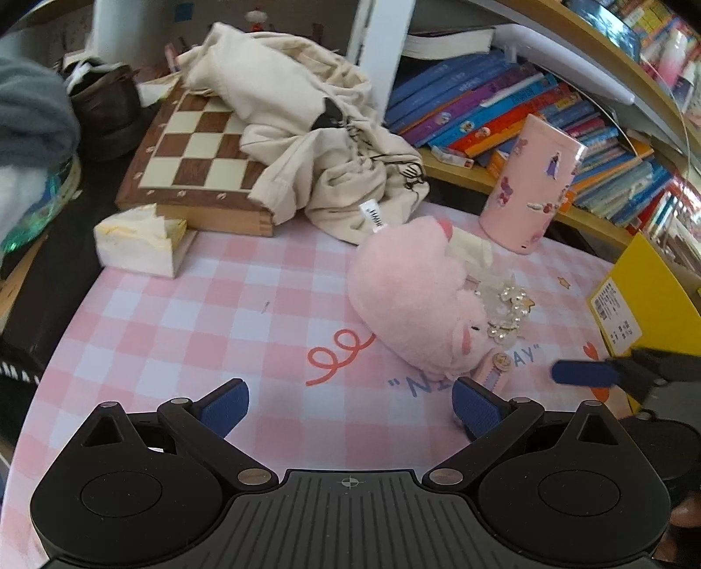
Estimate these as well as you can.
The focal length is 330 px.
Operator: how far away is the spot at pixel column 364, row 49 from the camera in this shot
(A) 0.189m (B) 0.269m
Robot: (B) 0.269m
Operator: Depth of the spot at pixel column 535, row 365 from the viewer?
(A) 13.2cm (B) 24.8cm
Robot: (B) 24.8cm
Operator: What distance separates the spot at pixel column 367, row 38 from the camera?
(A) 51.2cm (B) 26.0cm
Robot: (B) 26.0cm
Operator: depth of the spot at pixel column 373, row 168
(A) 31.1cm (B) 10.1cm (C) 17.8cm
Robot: (A) 31.1cm
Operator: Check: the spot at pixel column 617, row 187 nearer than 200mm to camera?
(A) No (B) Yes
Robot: (A) No
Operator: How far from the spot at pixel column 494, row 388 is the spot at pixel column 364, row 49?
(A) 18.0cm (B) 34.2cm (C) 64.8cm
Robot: (B) 34.2cm
